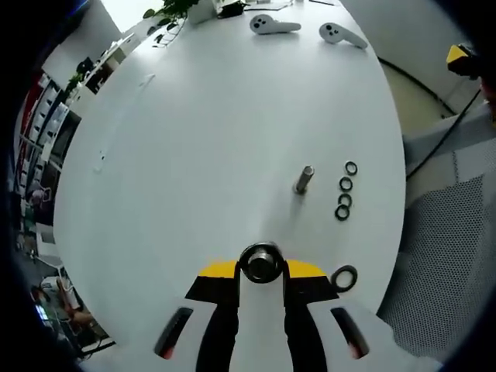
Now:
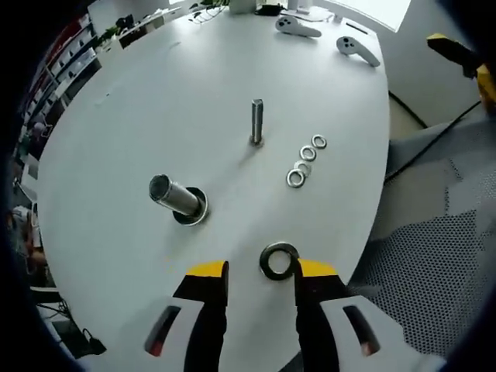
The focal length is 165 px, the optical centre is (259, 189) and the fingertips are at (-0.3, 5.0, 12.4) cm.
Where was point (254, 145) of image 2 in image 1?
[299, 193]
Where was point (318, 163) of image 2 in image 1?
[355, 191]
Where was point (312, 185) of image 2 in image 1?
[357, 213]
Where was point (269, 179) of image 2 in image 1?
[321, 218]
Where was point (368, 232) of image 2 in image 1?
[401, 230]
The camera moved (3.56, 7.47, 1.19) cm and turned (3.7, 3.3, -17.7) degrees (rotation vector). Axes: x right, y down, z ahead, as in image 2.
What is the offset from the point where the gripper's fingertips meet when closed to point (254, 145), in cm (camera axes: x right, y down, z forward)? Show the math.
Same point in image 1: (299, 193)
Lens distortion: small
With the camera's turn undone = (299, 193) rotated by (-3.7, -3.3, 17.7) degrees = (285, 214)
Shift in y = 214 − 145 = 69 px
Pixels from centre = 214 − 189 = 25 px
Depth = (focal length × move down − pixels from centre × move ahead) ÷ shift = (165 × 7.47 − 25 × 1.19) ÷ 69 = (1232.55 − 29.75) ÷ 69 = 1202.8 ÷ 69 = 17.4 cm
Right of the camera ≈ -0.6 cm
Down from the camera ≈ -4.8 cm
Offset = (right, down, depth) − fingertips = (-0.6, -4.8, 17.4) − (-0.3, 5.0, 12.4) = (-0.3, -9.8, 5.0) cm
If I closed now, would that point be between the fingertips? no
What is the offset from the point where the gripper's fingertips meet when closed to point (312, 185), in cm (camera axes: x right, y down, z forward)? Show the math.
Same point in image 1: (357, 213)
Lens distortion: too large to triangulate
Estimated depth ≈ 16.4 cm
Right of the camera ≈ 5.5 cm
Down from the camera ≈ -0.4 cm
Offset = (right, down, depth) − fingertips = (5.5, -0.4, 16.4) − (-0.3, 5.0, 12.4) = (5.8, -5.4, 4.0) cm
If I closed now, would that point be between the fingertips? no
